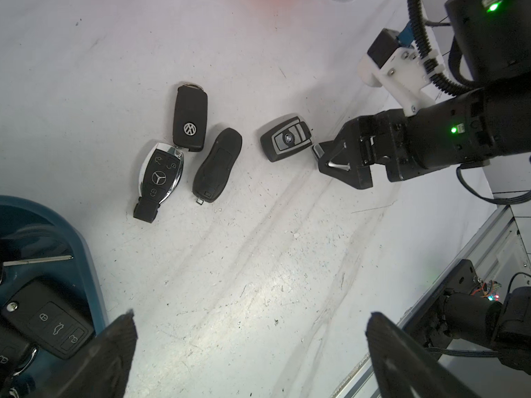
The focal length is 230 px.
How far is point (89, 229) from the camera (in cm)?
20.7
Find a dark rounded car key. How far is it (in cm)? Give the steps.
Pixel: (287, 139)
Edge pixels: (262, 148), (307, 125)
Apparent size = √((307 - 262)² + (148 - 125)²) = 51 px
Physical size ≈ 6.3 cm
Depth = focal length · physical size / apparent size = 230 · 6.3 / 51 = 28.4 cm
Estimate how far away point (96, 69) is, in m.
0.22
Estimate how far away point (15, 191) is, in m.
0.19
